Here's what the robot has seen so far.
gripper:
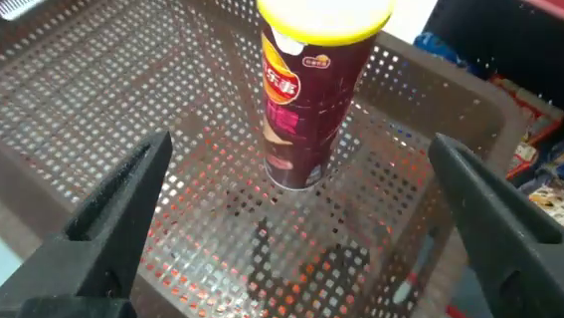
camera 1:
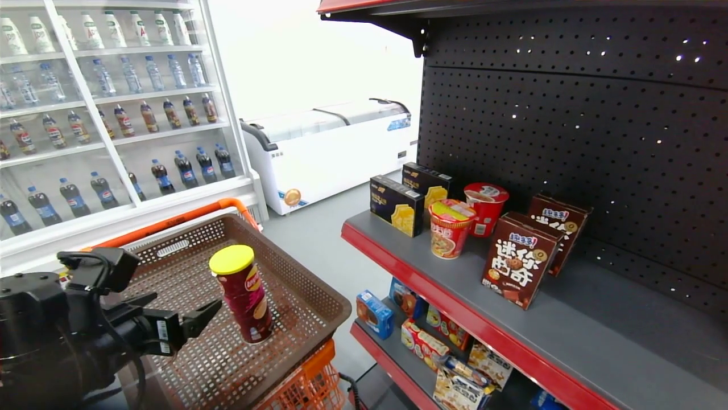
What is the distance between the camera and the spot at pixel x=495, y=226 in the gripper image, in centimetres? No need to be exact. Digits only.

9

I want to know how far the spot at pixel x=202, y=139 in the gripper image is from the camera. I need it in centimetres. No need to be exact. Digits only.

40

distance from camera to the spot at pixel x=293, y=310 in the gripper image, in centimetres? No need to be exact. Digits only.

33

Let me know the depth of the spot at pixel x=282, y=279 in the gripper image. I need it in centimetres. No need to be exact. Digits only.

34

